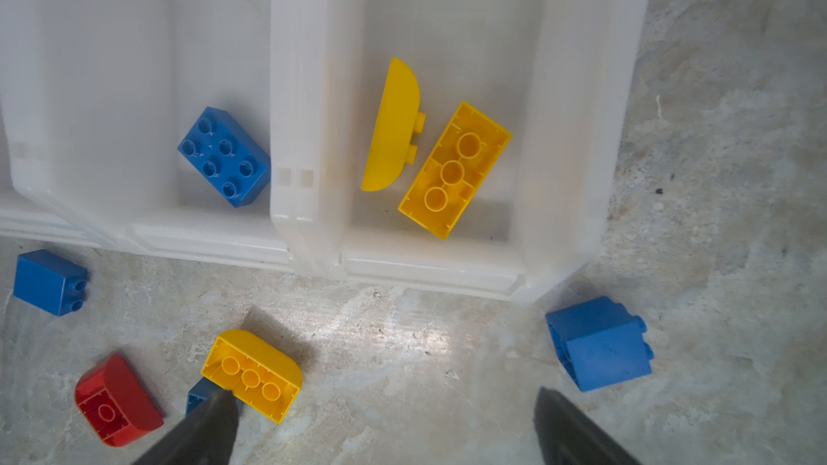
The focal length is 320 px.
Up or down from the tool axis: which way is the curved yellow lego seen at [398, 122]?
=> Up
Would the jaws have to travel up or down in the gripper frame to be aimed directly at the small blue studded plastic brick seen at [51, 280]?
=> Down
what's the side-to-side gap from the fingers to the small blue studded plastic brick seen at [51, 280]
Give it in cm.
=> 24.4 cm to the left
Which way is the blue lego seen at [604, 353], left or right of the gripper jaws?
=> Right
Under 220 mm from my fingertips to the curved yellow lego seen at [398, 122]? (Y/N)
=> Y
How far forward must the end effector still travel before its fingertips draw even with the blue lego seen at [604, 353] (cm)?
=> Around 6.8 cm
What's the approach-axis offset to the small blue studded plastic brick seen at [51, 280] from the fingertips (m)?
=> Around 0.121 m
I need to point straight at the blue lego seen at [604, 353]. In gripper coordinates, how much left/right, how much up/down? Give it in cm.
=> 11.7 cm to the right, 5.1 cm down
